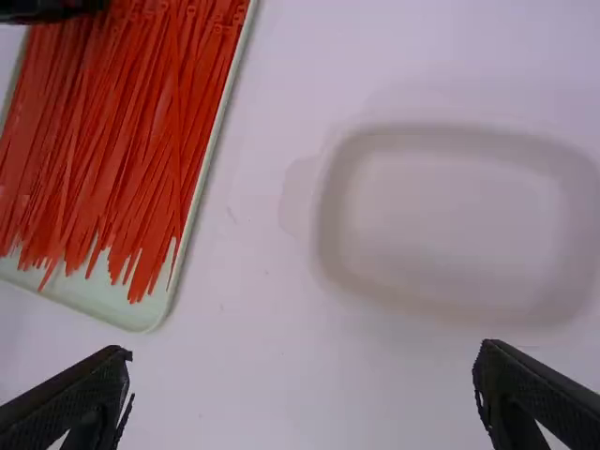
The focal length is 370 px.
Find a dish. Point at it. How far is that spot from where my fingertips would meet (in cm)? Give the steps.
Where the fingertips would meet: pixel (303, 364), depth ≈ 9.5 cm
Dish: pixel (450, 226), depth ≈ 27.9 cm
Ahead = object depth - fingertip depth = 27.9 - 9.5 = 18.4 cm
Right of the fingertips ≈ 11.3 cm
Down from the fingertips ≈ -3.7 cm
Total distance = √(ahead² + right² + down²) = √(18.4² + 11.3² + (-3.7)²) = 21.9 cm
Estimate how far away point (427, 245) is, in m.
0.282
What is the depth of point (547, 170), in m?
0.258
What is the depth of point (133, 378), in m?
0.336
